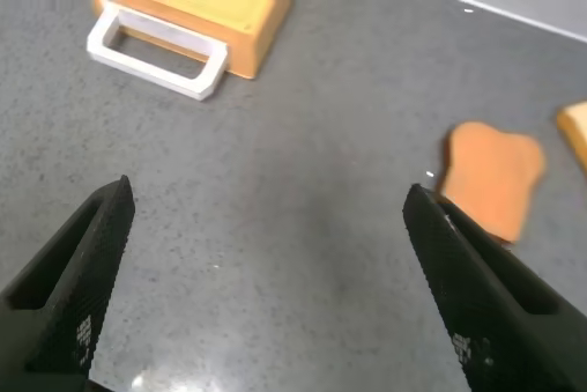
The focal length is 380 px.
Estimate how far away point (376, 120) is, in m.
0.41
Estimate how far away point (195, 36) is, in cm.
38.2
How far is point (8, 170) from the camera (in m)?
0.41
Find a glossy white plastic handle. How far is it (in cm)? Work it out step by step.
Pixel: (118, 16)
Edge pixels: (146, 79), (168, 22)
Apparent size = sqrt((168 - 146)**2 + (79 - 22)**2) = 61 px
Physical size ~ 6.2 cm
Depth = focal length * physical size / apparent size = 380 * 6.2 / 61 = 38.6 cm
